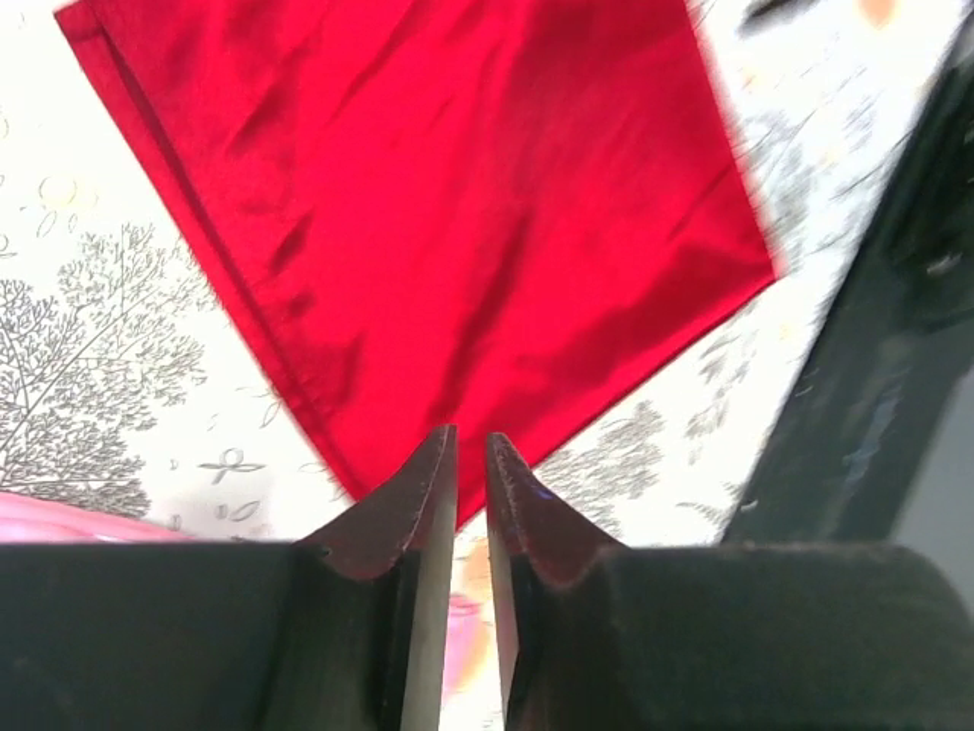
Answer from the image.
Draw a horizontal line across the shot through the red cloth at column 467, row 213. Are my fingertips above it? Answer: nope
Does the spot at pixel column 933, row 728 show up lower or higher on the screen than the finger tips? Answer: lower
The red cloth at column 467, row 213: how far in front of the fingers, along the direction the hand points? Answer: about 121 mm
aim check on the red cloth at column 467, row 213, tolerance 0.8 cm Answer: nope
